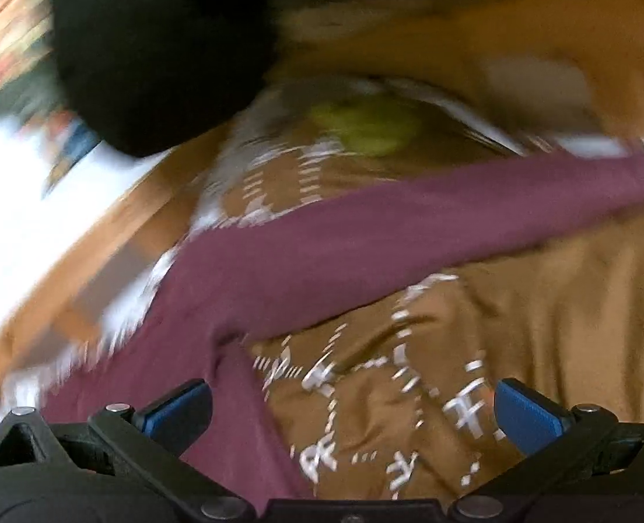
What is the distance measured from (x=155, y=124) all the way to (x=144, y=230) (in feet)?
0.92

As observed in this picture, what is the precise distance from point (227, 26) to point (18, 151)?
1.512 ft

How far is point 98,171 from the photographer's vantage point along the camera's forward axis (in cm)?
62.1

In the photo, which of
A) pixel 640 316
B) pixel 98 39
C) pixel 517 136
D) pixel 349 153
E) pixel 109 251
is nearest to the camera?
pixel 640 316

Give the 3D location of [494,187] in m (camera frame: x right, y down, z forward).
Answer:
(0.125, -0.055, 0.299)

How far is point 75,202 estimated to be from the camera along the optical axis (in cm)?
61.5

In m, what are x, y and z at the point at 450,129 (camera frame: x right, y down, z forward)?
(0.124, -0.130, 0.399)

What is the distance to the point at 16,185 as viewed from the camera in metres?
0.57

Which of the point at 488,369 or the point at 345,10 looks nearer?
the point at 488,369

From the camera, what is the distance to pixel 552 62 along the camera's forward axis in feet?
0.95

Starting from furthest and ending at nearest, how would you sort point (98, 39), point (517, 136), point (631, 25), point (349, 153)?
point (349, 153), point (517, 136), point (98, 39), point (631, 25)

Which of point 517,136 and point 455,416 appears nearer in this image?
point 455,416

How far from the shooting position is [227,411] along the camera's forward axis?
0.37m

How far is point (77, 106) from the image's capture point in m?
0.35

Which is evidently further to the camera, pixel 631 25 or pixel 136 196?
pixel 136 196

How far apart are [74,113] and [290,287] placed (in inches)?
10.79

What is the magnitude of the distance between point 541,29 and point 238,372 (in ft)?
1.27

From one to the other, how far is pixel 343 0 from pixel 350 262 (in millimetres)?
239

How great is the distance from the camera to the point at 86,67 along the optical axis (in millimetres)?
316

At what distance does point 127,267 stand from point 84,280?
0.07 metres

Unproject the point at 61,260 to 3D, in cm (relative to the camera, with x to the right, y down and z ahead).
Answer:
(-42.8, -0.5, 62.4)

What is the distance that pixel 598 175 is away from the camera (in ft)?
0.82

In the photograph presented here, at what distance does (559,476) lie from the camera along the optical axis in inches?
2.30
